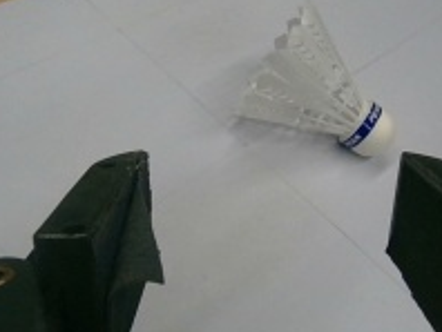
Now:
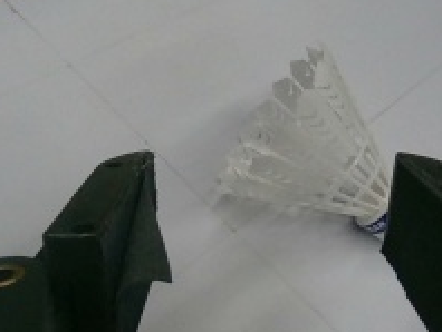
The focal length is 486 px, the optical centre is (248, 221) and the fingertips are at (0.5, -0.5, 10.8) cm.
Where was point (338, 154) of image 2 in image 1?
[325, 88]
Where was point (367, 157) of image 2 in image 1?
[347, 90]
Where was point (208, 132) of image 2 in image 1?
[225, 77]
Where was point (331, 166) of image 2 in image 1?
[320, 97]
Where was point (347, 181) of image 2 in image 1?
[332, 109]
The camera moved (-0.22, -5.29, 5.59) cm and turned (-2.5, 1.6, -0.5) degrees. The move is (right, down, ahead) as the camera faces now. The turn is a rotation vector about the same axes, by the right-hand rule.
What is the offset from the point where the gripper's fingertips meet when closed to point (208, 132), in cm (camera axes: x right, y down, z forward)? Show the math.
In image 1: (225, 77)
Lens distortion: small
Without the rotation = (225, 77) rotated by (2.5, -1.6, 0.5) degrees = (212, 53)
Parallax in y = 53 - 132 = -79 px
Pixels from centre = 53 - 221 = -168 px
Depth = (focal length · move down - pixels from centre · move ahead) / parallax = (486 · (-5.29) - (-168) · 5.59) / (-79) = (-2570.94 - (-939.12)) / (-79) = -1631.82 / (-79) = 20.7 cm
Right of the camera = (x - centre x) · depth / focal length = (208 - 248) · 20.7 / 486 = -1.7 cm
Down from the camera = (y - centre y) · depth / focal length = (132 - 221) · 20.7 / 486 = -3.8 cm
From the fingertips = (right, down, depth) - fingertips = (-1.7, -3.8, 20.7) - (0.5, -0.5, 10.8) = (-2.2, -3.3, 9.9) cm
Would the fingertips close on that exact spot? no
